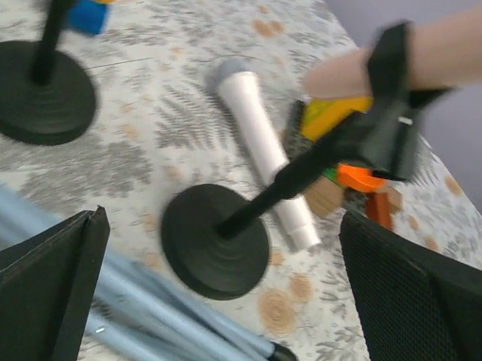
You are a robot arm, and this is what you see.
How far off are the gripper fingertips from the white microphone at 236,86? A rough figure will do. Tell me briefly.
13 in, roughly.
